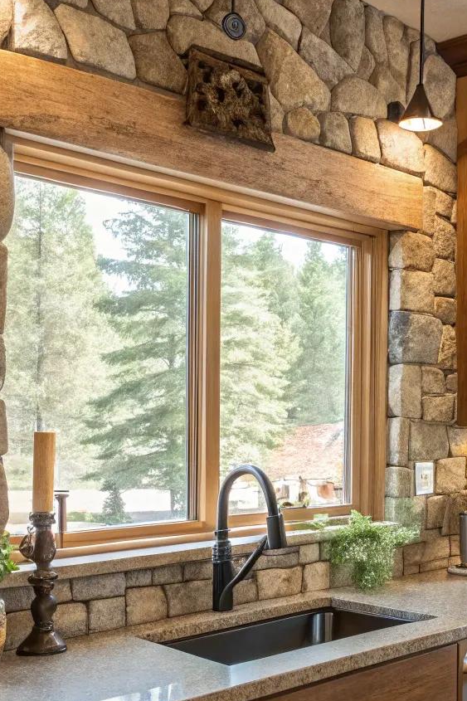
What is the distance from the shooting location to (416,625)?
2.21 m

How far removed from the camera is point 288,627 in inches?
97.9

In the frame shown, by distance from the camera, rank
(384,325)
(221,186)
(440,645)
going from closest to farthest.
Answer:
1. (440,645)
2. (221,186)
3. (384,325)

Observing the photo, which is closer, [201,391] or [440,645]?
[440,645]

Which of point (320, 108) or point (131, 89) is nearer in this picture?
point (131, 89)

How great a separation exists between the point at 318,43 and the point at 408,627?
179cm

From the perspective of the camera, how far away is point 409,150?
10.1 ft

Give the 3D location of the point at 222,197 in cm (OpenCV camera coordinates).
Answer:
(-3, -44, 264)

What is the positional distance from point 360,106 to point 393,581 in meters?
1.58

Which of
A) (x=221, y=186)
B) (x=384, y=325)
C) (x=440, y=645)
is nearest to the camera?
(x=440, y=645)

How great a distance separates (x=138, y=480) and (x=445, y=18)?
6.18 feet

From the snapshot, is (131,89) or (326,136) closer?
(131,89)

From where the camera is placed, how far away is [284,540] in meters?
2.20

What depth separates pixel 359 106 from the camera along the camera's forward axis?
292 cm

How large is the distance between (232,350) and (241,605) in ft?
2.54

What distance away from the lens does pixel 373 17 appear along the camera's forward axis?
119 inches

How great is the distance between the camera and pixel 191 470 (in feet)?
8.46

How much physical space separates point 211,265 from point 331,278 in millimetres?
566

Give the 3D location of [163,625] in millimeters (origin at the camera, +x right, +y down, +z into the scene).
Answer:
(-181, 711, 2219)

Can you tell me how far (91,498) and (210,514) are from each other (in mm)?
395

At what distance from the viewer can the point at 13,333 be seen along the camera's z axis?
2.23 metres

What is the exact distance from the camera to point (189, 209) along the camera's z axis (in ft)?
8.61

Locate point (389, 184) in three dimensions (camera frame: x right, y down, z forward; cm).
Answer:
(53, -55, 297)
